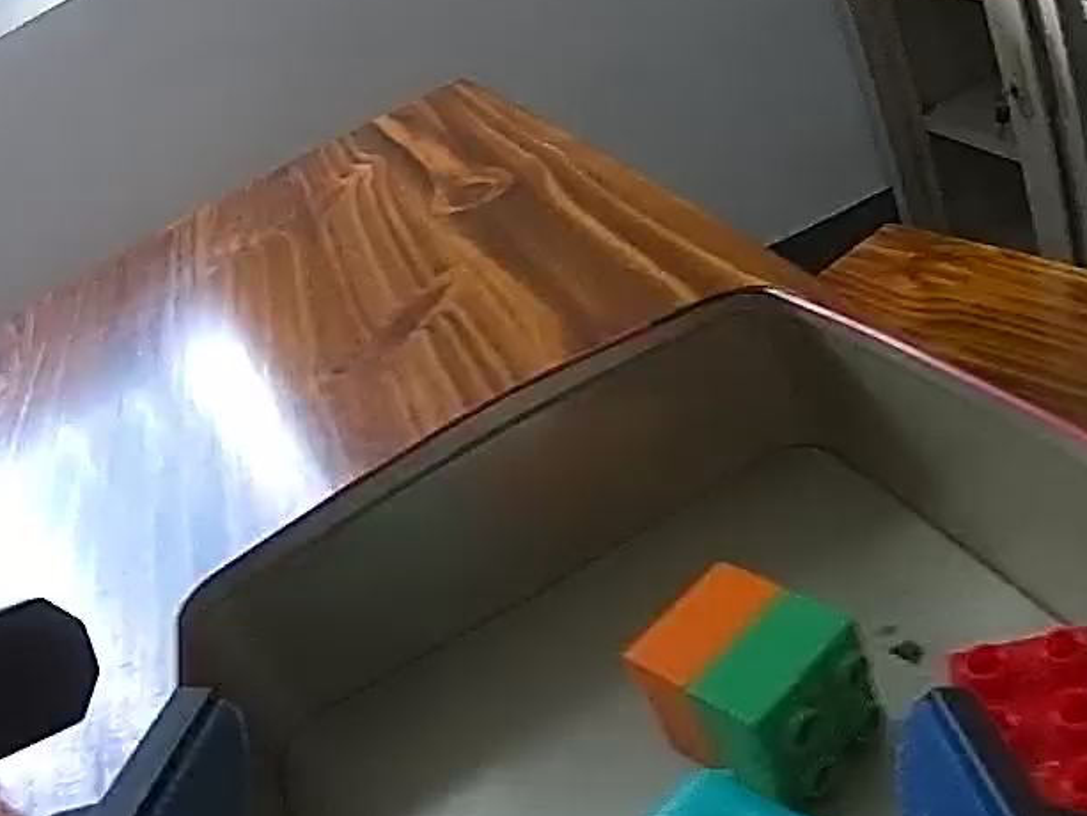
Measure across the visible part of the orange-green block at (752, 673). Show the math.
Actual size ~ 4.8 cm
Edges: (675, 603), (843, 756)
Size in pixels = sqrt((843 - 675)**2 + (756 - 603)**2) = 227 px
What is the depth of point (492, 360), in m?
0.440
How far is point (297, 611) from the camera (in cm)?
27.7
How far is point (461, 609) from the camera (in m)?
0.298
